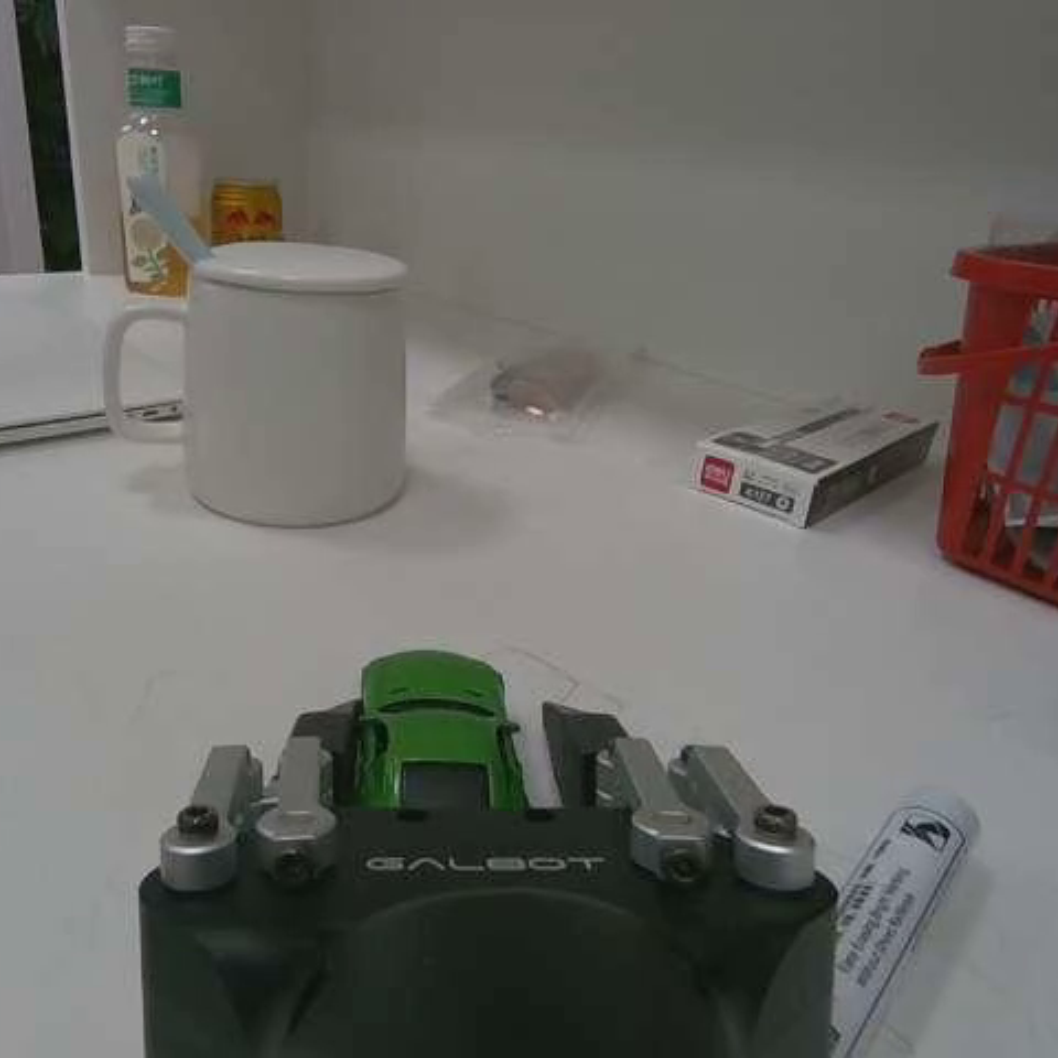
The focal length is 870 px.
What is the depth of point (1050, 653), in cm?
28.2
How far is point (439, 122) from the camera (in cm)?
73.6
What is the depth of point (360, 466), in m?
0.34
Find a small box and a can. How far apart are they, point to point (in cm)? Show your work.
Small box: at (816, 459), depth ≈ 37.8 cm
Can: at (241, 212), depth ≈ 75.9 cm
Gap across the image ≈ 41.4 cm
Depth gap = 75.9 - 37.8 = 38.1 cm
Straight-line distance = sqrt(gap across the image^2 + depth gap^2) = sqrt(41.4^2 + 38.1^2) = 56.3 cm
